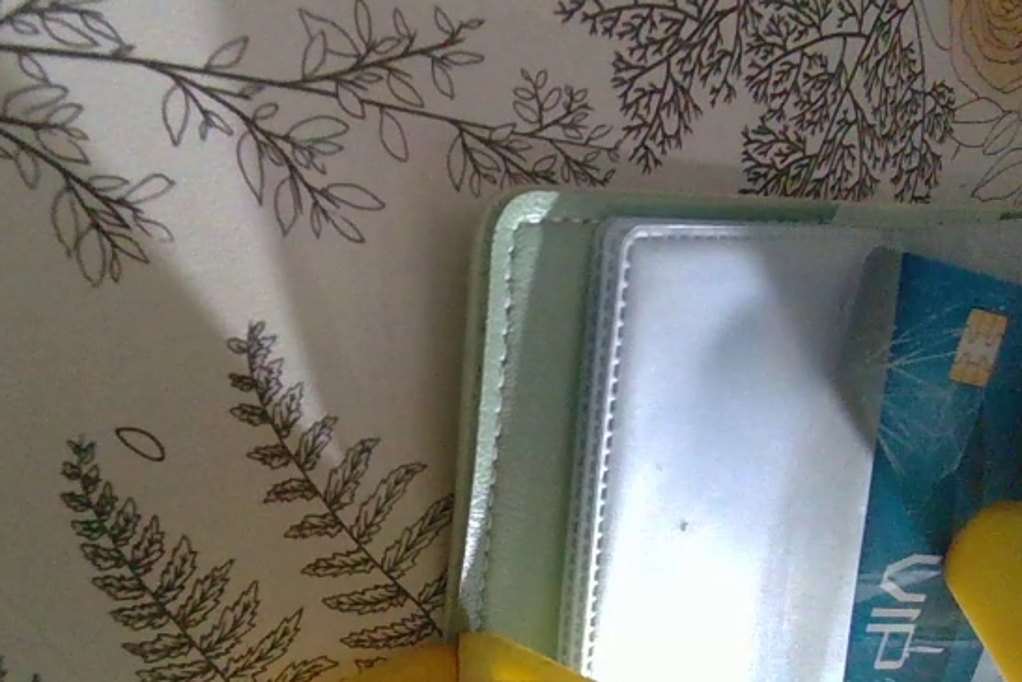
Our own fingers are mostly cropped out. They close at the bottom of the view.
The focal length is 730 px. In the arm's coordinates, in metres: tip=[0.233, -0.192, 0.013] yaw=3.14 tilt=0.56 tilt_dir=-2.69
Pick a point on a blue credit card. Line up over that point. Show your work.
Blue credit card: at (955, 441)
Where the gripper would land: (452, 670)
Error right in the picture ~ 0.079 m
Error up in the picture ~ 0.024 m
Picture right, in the arm's axes = (cos(yaw), sin(yaw)) = (cos(3.14), sin(3.14)) = (-1.000, 0.002)
Picture up, in the arm's axes = (-sin(yaw), cos(yaw)) = (-0.002, -1.000)
Move = error right * picture right + error up * picture up = 0.079 * (-1.000, 0.002) + 0.024 * (-0.002, -1.000) = (-0.079, -0.024) m
Target = tip + move = (0.233, -0.192) + (-0.079, -0.024) = (0.154, -0.216) m
Length of the move = sqrt((-0.079)**2 + (-0.024)**2) = 0.083 m
Lined up to begin with (within 0.02 m)? 0.083 >= 0.02, so no
